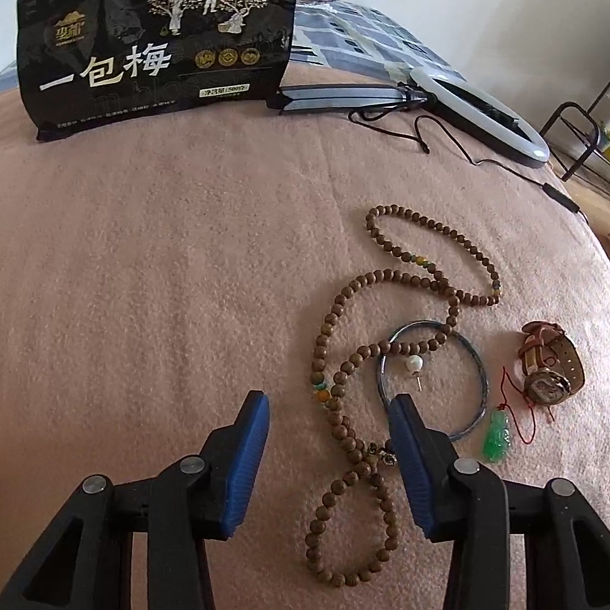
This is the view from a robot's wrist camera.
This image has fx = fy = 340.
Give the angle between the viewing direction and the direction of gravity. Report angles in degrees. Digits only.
33
